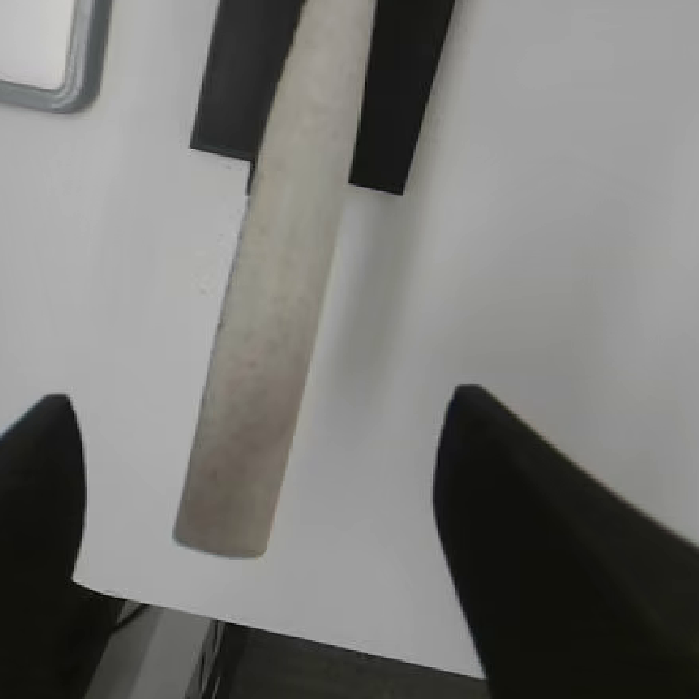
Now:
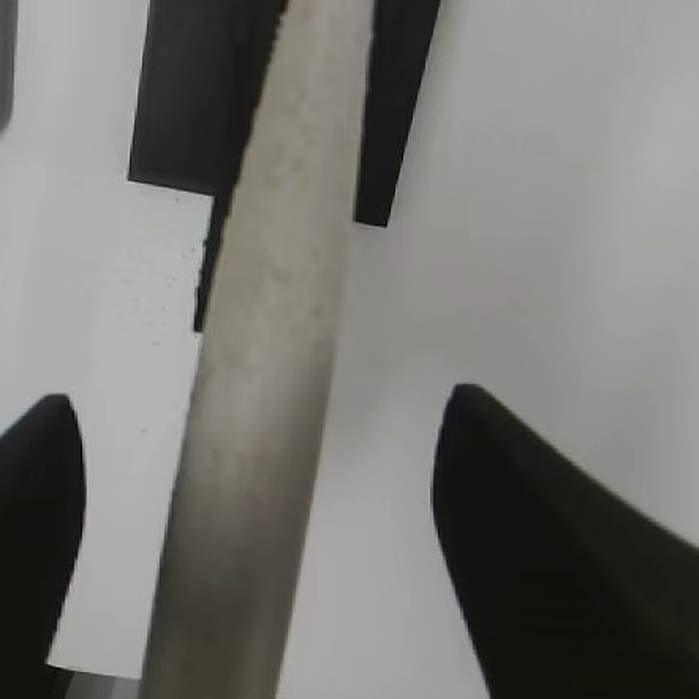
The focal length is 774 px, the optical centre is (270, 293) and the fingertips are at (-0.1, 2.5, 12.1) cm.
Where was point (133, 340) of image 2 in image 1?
[182, 292]
